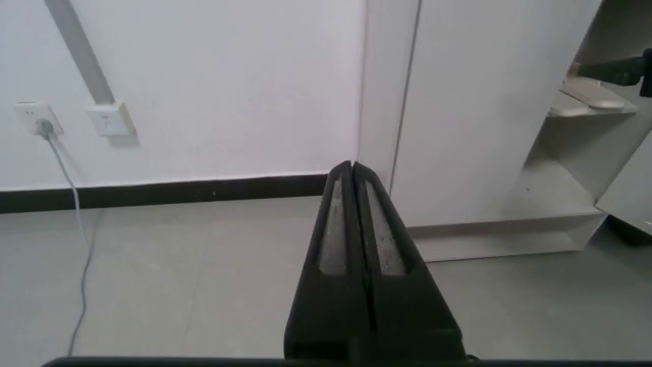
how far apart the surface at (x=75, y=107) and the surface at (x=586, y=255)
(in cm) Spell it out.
One hundred thirty-three centimetres

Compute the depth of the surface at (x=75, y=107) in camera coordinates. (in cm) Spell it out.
Seventy-seven centimetres

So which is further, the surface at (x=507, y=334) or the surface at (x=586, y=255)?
The surface at (x=586, y=255)

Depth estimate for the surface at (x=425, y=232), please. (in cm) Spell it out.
Eighty-three centimetres

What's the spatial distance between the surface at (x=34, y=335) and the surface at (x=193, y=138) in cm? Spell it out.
Fifty-five centimetres

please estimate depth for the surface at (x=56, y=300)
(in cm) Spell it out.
Seventy-six centimetres

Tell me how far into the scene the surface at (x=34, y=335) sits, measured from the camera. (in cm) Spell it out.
Seventy centimetres

